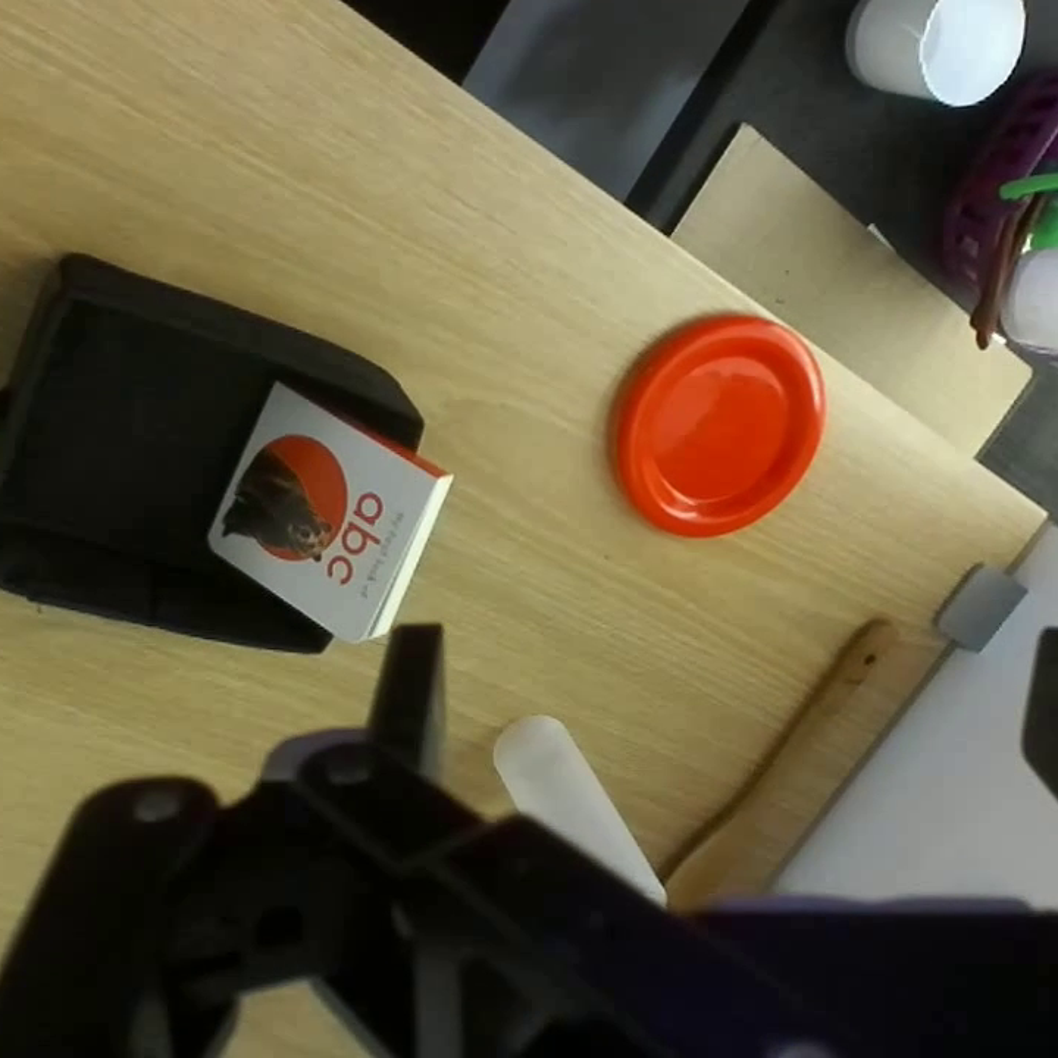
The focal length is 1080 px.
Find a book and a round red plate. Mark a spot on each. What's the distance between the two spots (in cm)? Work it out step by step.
Book: pixel (325, 519), depth ≈ 50.9 cm
Round red plate: pixel (723, 398), depth ≈ 62.9 cm
Gap across the image ≈ 22.0 cm
Depth gap = 62.9 - 50.9 = 12.0 cm
Total distance = √(gap across the image² + depth gap²) = √(22.0² + 12.0²) = 25.1 cm
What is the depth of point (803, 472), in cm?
66.2
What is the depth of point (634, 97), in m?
0.808
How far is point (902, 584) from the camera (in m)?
0.751
